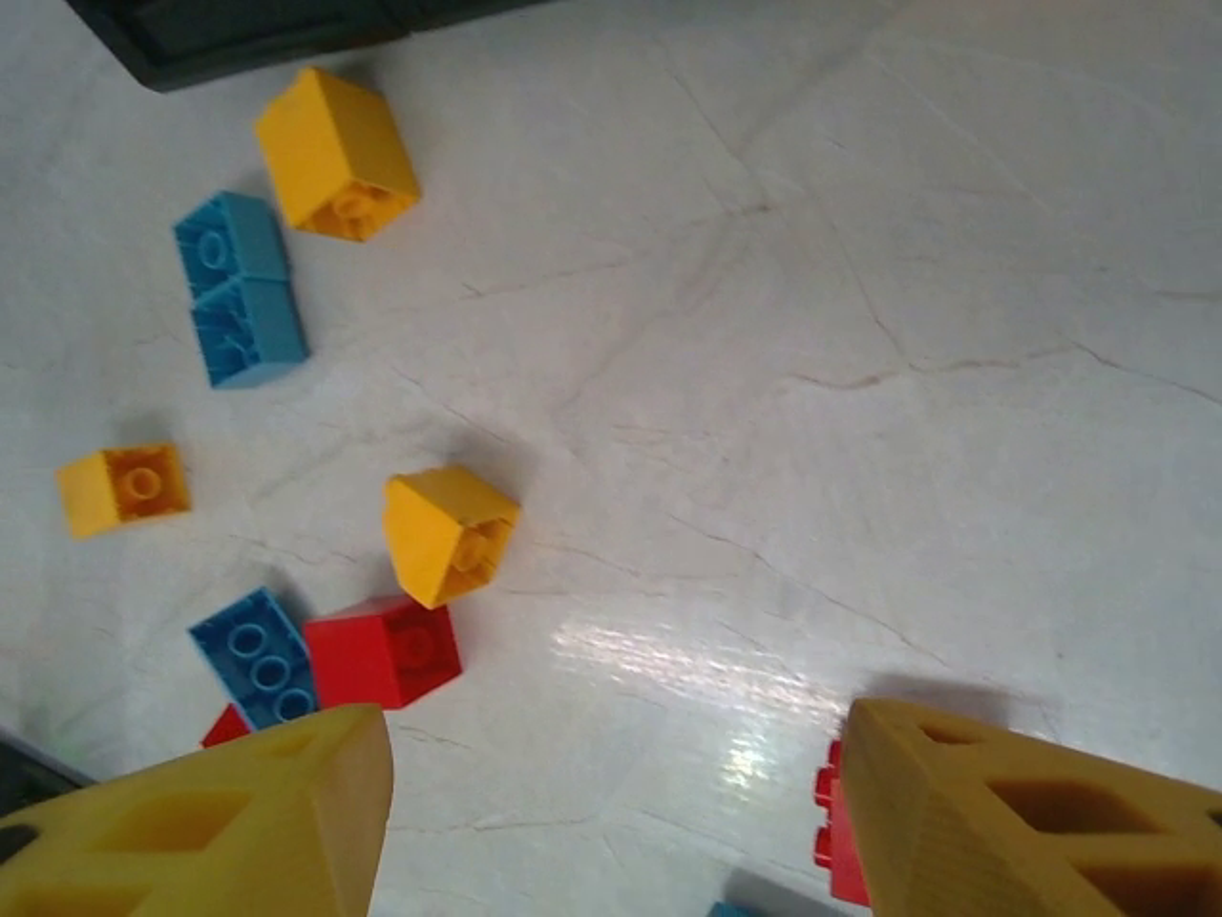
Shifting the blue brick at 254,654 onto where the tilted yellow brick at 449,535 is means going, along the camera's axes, 9 cm right, 5 cm up and 6 cm back.
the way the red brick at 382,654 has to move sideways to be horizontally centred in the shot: right.
